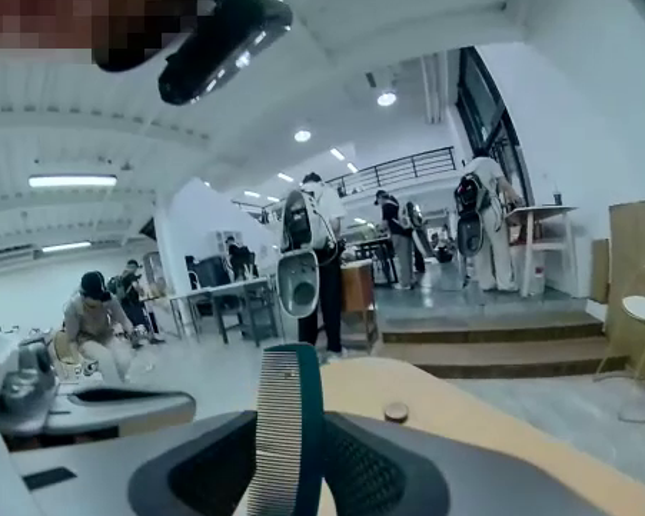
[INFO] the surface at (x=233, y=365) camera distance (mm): 1775
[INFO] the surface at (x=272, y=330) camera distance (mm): 2529
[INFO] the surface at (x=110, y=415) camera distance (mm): 66
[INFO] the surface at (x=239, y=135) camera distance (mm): 2619
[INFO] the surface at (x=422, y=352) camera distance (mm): 1379
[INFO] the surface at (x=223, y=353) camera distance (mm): 2118
